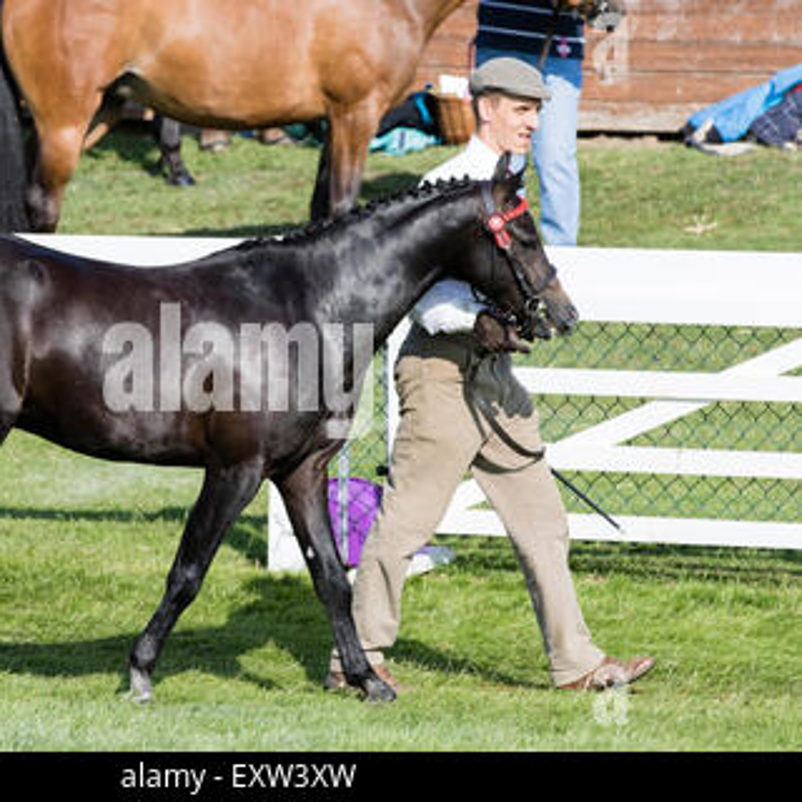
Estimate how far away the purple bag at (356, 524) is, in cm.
1475.0
